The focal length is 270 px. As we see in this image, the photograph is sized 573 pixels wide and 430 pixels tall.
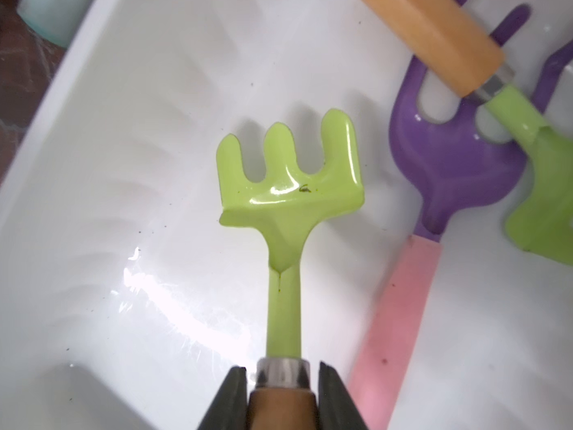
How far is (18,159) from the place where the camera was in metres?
0.10

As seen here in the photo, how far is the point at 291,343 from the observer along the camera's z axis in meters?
0.09

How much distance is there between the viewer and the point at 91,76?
0.322 feet

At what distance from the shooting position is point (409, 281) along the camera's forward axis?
0.14 meters

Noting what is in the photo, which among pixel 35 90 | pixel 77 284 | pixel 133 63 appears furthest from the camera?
pixel 35 90

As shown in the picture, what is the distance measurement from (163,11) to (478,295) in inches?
7.72

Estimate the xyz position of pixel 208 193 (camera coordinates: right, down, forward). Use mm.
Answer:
(-46, -12, 161)

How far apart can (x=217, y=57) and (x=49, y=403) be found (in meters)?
0.22

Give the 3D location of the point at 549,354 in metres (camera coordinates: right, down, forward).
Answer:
(0.129, 0.064, 0.136)

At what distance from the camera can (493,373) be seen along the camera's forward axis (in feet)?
0.49

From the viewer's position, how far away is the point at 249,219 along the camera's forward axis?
0.13m

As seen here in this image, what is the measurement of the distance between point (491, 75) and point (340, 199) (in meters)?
0.08

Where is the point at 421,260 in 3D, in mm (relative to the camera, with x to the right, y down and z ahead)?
(66, 21, 137)

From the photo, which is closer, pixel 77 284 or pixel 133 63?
pixel 133 63

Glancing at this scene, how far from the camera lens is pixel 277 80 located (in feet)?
0.51

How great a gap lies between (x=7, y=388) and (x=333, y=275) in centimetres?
18.5

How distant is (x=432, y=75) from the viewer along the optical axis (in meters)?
0.15

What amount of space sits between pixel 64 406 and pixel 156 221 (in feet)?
0.42

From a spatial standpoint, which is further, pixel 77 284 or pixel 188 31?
pixel 77 284

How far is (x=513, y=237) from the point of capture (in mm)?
146

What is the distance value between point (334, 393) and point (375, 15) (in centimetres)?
16.4

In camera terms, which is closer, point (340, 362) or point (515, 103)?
point (515, 103)

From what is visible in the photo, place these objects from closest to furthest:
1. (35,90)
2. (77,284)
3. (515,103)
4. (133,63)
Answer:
(133,63), (515,103), (77,284), (35,90)
